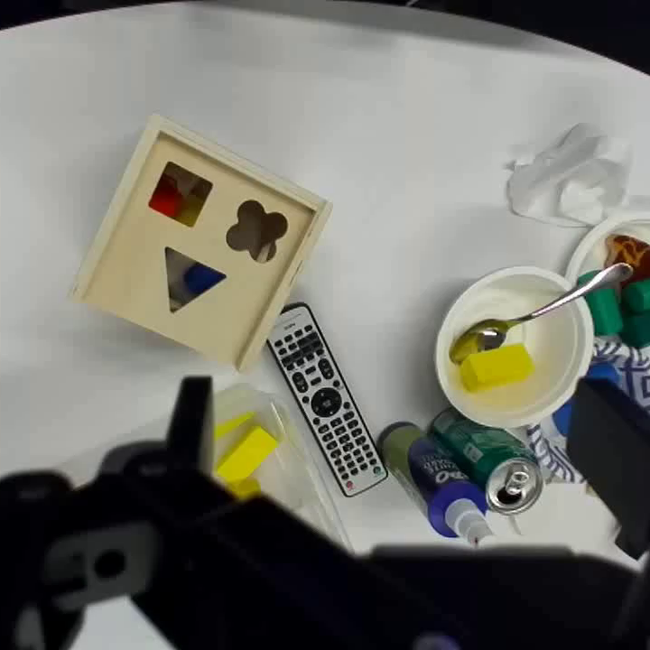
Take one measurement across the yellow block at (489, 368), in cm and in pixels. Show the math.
True span ≈ 6.9 cm
Endpoints: (460, 376), (530, 358)
Span in pixels = √((530 - 460)² + (376 - 358)²) = 72 px
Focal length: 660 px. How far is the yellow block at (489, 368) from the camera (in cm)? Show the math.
Depth = focal length × true span / span in pixels = 660 × 6.9 / 72 = 63.2 cm
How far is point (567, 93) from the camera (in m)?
0.617
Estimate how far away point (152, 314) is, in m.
0.509
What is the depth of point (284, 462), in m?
0.657
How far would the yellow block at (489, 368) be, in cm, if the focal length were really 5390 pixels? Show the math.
Depth = focal length × true span / span in pixels = 5390 × 6.9 / 72 = 516.5 cm
